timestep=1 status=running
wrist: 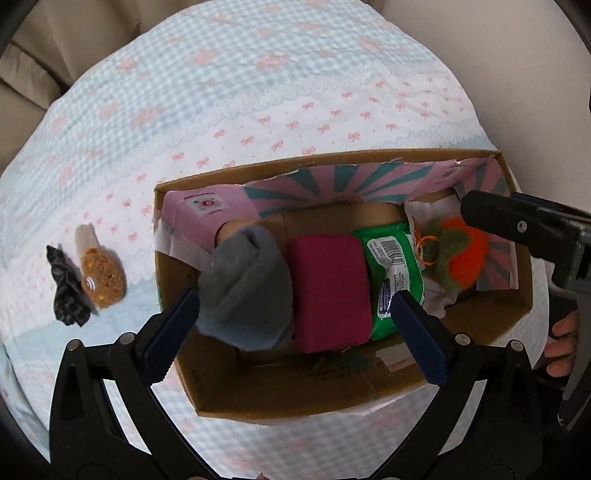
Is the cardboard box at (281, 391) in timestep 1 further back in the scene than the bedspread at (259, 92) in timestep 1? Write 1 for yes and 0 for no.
0
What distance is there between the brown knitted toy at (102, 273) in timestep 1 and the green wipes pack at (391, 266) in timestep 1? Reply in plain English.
I'd say 311 millimetres.
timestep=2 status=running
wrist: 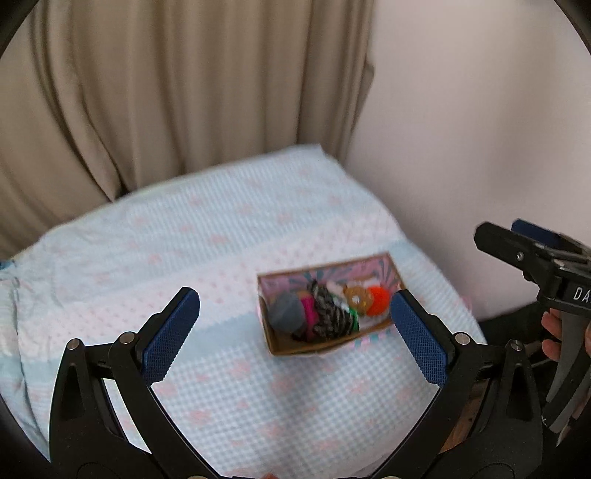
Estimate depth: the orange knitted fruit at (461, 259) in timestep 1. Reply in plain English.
About 165 millimetres from the camera.
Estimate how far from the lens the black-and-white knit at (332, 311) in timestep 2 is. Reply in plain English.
Its depth is about 439 millimetres.
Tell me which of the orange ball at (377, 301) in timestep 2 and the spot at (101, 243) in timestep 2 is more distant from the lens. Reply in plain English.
The more distant is the spot at (101, 243) in timestep 2.
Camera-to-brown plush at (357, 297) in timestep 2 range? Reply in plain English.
That's 466 millimetres.
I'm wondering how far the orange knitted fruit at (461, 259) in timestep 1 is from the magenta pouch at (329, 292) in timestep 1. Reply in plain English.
Looks like 127 millimetres.
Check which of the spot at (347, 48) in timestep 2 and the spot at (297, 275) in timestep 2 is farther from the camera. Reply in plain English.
The spot at (347, 48) in timestep 2 is further away.
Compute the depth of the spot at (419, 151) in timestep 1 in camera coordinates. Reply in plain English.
I'd say 144 millimetres.
